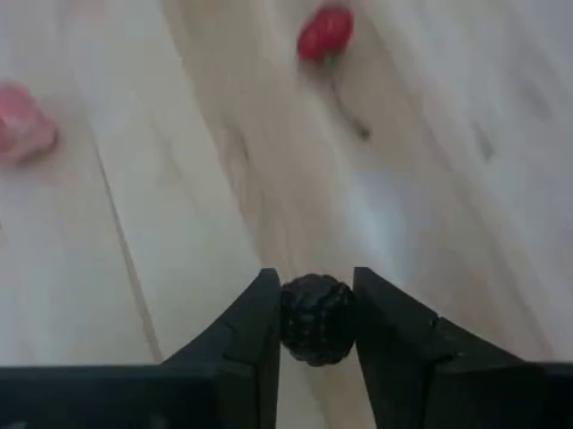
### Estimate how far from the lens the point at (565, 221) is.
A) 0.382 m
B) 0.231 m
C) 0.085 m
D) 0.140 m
D)

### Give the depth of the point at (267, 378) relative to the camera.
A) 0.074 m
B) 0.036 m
A)

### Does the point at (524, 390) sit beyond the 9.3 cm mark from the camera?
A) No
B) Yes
A)

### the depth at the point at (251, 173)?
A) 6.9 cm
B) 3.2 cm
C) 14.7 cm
C)

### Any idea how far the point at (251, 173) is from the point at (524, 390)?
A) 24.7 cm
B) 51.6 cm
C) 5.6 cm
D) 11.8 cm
D)

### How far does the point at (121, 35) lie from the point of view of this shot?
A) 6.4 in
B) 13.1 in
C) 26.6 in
A)

